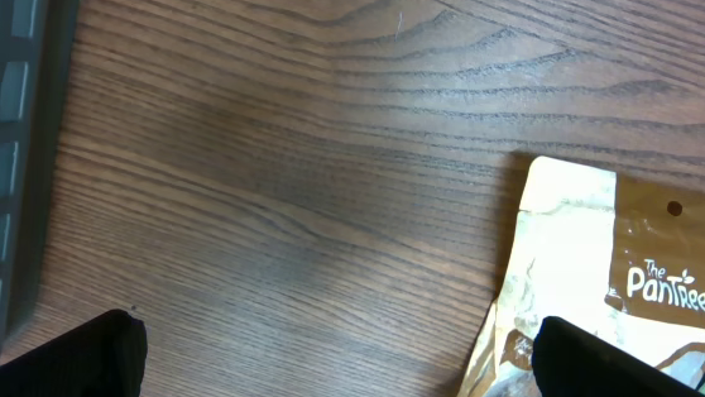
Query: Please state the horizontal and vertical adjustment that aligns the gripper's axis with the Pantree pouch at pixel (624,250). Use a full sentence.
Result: Move the gripper 13.9 centimetres to the right and 4.0 centimetres down.
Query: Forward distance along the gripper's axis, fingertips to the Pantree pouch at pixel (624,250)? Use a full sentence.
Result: Measured along the approach axis, the fingertips are short of the Pantree pouch at pixel (624,250) by 9.1 centimetres.
